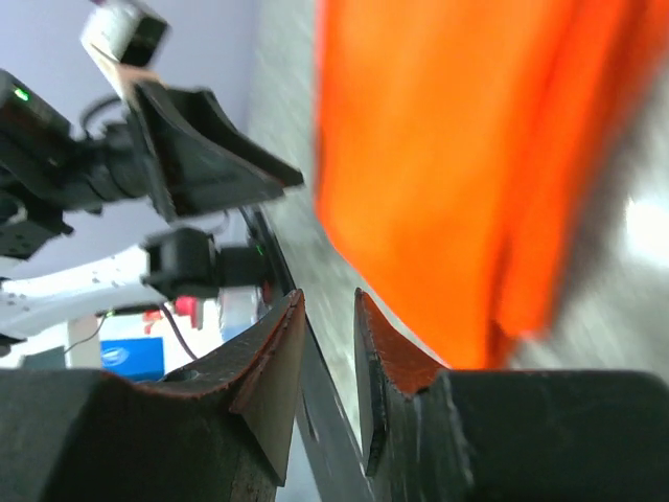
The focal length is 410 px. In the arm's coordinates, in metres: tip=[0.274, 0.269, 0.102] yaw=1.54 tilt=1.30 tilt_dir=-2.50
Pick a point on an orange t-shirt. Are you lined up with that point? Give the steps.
Orange t-shirt: at (470, 115)
Where the gripper would land if lowered straight down: (475, 290)
Gap right in the picture ≈ -0.001 m
Gap up in the picture ≈ 0.075 m
Picture right, in the arm's axes = (cos(yaw), sin(yaw)) = (cos(1.54), sin(1.54)) = (0.031, 1.000)
Picture up, in the arm's axes = (-sin(yaw), cos(yaw)) = (-1.000, 0.031)
Move = gap right · picture right + gap up · picture up = -0.001 · (0.031, 1.000) + 0.075 · (-1.000, 0.031) = (-0.075, 0.001) m
Goal = tip + move = (0.274, 0.269) + (-0.075, 0.001) = (0.199, 0.270) m
Distance to move = √((-0.075)² + 0.001²) = 0.075 m
Lined up (within 0.02 m)? 0.075 ≥ 0.02, so no
